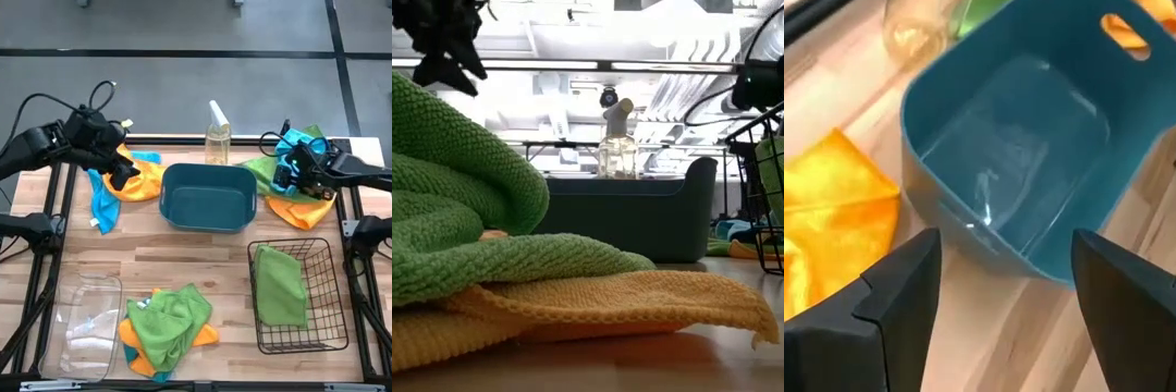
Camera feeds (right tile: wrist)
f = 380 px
[INFO] the smooth rounded teal tub seen at (1051, 143) left-right relation to gripper: right
[INFO] forward TCP travel left to the smooth rounded teal tub seen at (1051, 143): 317 mm
